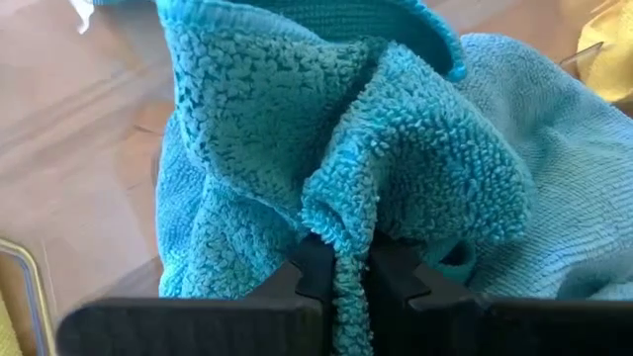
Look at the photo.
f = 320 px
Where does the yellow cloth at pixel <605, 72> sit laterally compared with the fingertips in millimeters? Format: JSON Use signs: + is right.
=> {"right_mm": 140}
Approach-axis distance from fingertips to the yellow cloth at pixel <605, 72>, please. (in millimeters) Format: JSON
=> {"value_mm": 80}
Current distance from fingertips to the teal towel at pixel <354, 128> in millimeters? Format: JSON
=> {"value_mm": 42}
